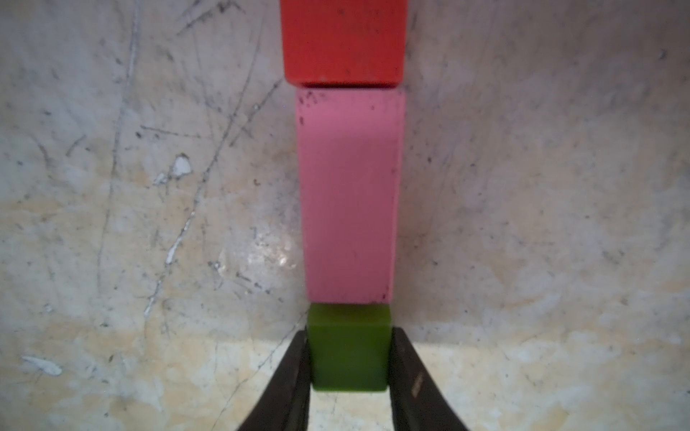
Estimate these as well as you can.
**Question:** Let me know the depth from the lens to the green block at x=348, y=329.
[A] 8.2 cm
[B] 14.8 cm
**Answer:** A

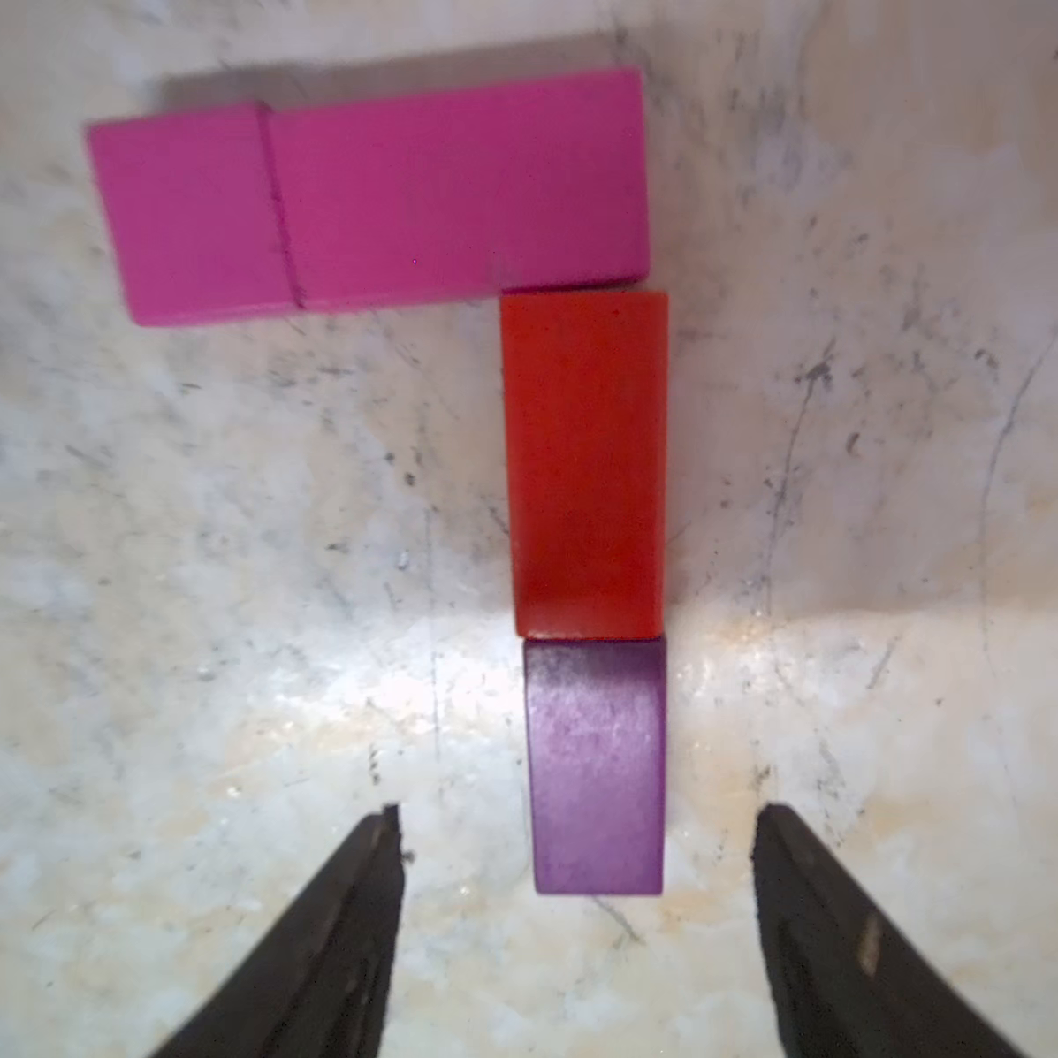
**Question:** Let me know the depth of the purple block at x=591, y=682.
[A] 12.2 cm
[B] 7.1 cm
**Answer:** A

